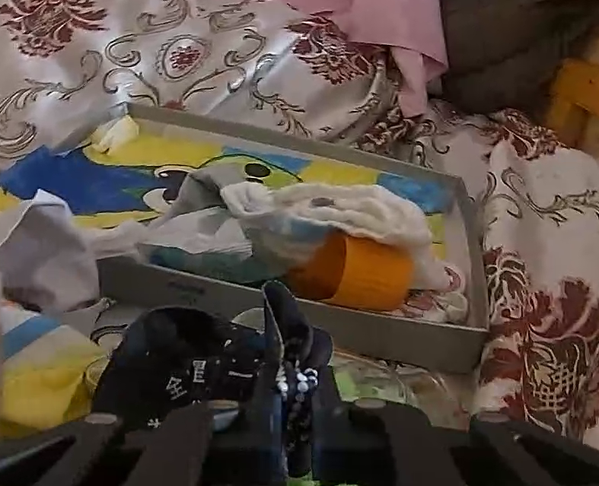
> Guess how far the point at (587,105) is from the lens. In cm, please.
60.6 cm
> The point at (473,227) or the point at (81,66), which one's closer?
the point at (473,227)
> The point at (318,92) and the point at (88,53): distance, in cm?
27.2 cm
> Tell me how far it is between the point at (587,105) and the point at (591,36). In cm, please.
10.7 cm
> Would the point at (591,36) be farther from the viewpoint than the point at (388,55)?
no
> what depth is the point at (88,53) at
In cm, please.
59.5 cm
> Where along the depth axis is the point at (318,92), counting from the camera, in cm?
63.4 cm
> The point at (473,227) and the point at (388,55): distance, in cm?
38.6 cm
